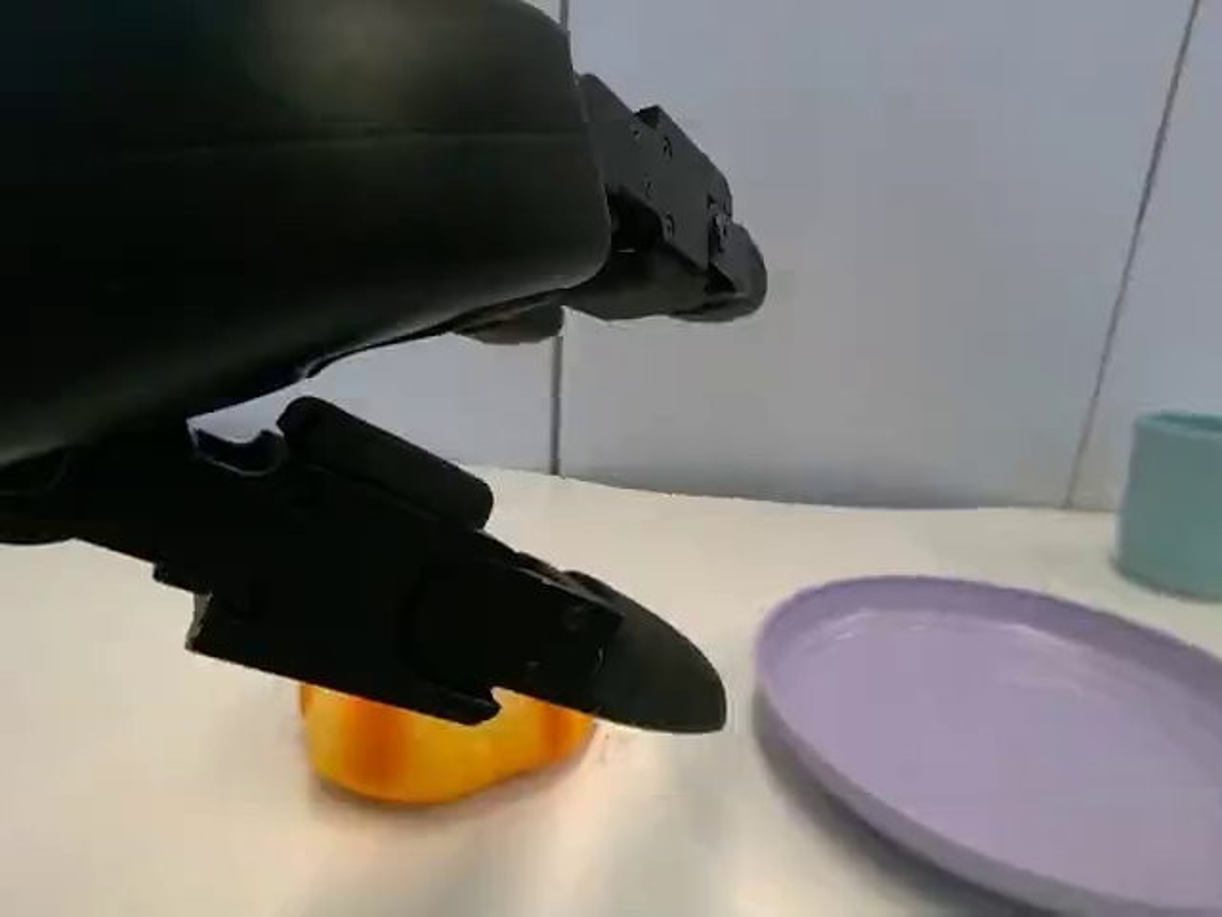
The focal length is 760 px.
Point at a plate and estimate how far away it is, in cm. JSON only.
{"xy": [1012, 736], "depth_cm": 28.8}
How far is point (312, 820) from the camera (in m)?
0.232
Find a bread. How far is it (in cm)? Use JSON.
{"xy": [438, 744], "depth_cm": 23.4}
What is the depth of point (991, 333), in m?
0.532
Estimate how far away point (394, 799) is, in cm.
23.6
